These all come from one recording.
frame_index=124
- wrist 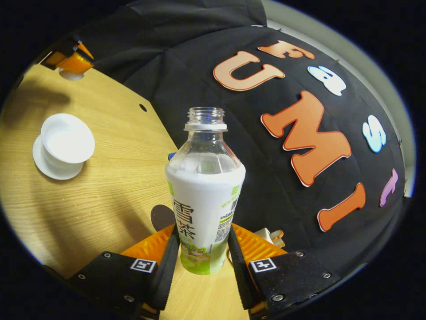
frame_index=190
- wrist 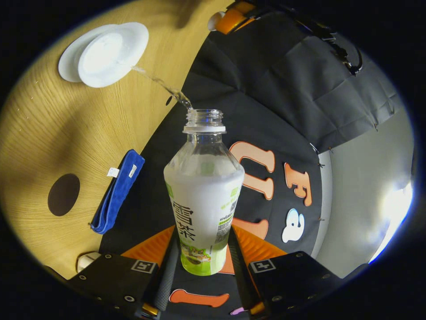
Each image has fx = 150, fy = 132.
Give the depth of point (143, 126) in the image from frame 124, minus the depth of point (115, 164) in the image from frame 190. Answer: 14.8 cm
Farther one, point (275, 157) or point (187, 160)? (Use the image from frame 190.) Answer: point (275, 157)
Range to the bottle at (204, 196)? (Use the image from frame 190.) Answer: 7.3 cm
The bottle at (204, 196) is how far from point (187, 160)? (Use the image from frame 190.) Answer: 2.4 cm
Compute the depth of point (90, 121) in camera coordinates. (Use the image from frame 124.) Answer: 24.7 cm
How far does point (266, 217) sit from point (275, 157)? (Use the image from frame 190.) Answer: 39.2 cm
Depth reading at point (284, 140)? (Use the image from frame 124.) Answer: 49.5 cm
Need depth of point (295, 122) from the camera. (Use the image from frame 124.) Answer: 48.4 cm
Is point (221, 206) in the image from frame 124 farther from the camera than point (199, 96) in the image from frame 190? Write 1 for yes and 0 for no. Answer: 0
